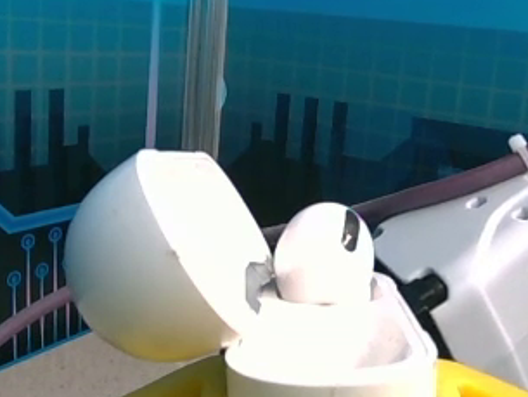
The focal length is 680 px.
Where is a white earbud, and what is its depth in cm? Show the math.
Pixel: (322, 250)
Edges: (274, 253), (373, 253)
Apparent size = 373 - 274 = 99 px
True size ≈ 1.2 cm
Distance = focal length · true size / apparent size = 680 · 1.2 / 99 = 8.2 cm
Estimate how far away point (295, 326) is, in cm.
7.1
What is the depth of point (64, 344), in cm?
78.6
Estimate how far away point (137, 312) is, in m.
0.072
